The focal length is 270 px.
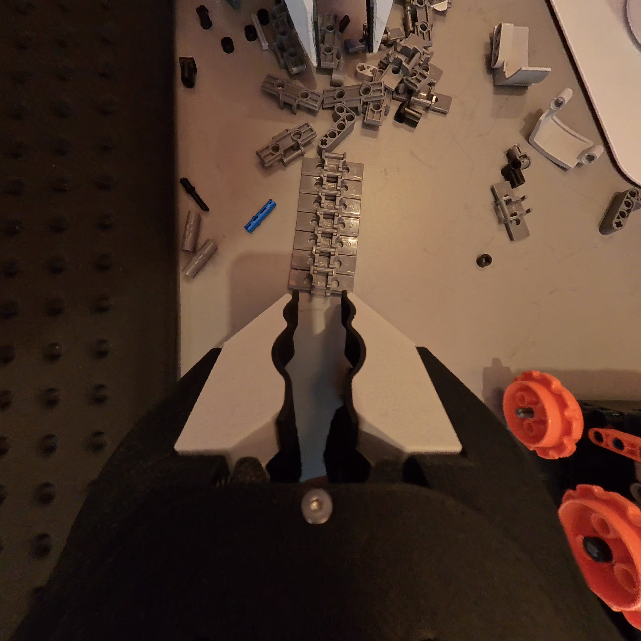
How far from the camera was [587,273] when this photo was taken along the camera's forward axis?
0.552 feet

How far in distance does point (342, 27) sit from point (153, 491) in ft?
0.872

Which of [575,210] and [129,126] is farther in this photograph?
[575,210]

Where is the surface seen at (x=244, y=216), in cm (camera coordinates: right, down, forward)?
(-4.6, -6.4, 16.5)

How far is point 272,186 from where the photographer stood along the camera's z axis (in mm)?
167

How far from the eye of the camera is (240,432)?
0.066 m

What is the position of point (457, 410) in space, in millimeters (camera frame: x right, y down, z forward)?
(37, 24, 72)

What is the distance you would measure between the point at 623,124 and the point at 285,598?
0.983 feet

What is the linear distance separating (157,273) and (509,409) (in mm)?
203

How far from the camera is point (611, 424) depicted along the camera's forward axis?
0.122 meters

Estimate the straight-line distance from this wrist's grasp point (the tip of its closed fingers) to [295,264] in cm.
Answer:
2.5

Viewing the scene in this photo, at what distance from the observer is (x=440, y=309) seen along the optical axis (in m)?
0.163

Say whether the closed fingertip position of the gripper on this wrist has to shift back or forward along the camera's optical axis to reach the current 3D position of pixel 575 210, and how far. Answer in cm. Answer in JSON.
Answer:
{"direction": "forward", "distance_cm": 2.0}

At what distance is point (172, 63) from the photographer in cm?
16.8

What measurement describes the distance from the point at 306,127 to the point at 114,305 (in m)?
0.151

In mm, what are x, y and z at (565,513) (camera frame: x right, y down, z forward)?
(101, 79, 110)

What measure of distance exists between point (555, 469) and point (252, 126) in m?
0.273

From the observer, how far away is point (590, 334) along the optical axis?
16.4 centimetres

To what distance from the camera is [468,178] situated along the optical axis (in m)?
0.173

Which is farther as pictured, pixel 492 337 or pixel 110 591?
pixel 492 337

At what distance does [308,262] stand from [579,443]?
0.544 feet

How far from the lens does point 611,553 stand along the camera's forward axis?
9.5 cm

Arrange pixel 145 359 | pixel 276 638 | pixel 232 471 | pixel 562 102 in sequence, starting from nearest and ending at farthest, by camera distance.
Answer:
pixel 276 638 < pixel 232 471 < pixel 145 359 < pixel 562 102

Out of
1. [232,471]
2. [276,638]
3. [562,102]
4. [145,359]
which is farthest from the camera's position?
[562,102]

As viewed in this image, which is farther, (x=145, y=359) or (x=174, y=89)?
(x=174, y=89)

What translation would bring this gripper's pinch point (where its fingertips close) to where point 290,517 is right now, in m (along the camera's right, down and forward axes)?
(-0.006, 0.050, -0.105)

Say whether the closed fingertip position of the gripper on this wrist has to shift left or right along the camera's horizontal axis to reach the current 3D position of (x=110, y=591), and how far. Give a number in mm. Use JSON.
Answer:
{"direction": "left", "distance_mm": 32}
